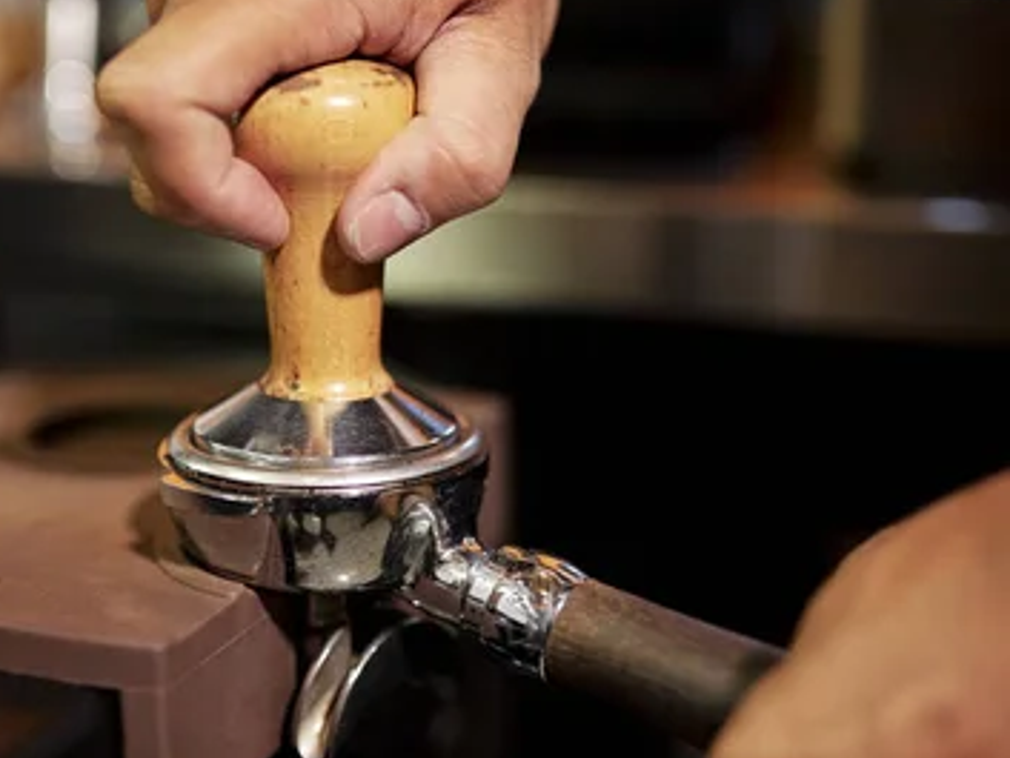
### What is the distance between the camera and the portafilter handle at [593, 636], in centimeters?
62.0

